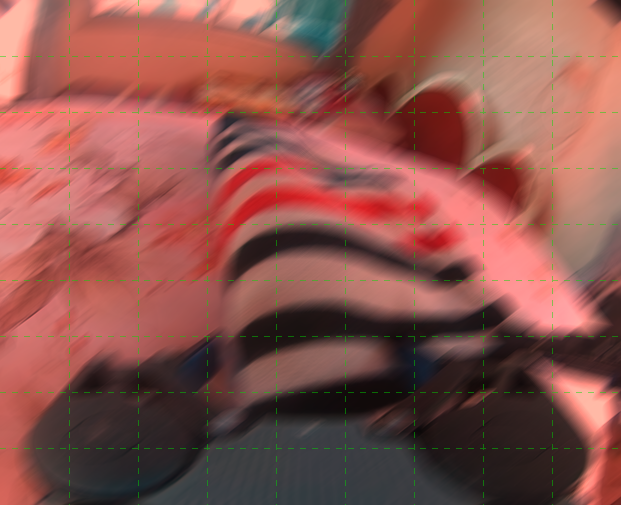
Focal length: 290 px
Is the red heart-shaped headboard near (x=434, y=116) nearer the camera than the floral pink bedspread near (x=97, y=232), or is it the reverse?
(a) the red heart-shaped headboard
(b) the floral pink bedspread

b

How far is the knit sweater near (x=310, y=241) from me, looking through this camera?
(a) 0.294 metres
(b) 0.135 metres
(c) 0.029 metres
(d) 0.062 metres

b

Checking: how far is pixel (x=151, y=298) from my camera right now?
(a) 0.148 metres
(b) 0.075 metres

a

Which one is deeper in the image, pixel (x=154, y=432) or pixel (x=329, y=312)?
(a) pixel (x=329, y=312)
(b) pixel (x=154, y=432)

a

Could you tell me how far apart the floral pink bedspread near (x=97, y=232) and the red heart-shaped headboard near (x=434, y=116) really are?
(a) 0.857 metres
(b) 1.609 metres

b

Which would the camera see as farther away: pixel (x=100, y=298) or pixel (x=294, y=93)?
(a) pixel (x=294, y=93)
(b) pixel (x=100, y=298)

a

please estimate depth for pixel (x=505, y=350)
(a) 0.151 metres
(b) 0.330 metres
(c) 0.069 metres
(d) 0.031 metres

a

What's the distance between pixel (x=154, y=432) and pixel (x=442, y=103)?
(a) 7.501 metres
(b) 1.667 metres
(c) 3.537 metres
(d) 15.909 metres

b

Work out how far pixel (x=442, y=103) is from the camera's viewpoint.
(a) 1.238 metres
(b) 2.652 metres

a

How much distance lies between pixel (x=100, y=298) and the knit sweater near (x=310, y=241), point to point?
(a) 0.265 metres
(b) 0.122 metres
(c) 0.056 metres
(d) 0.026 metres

b

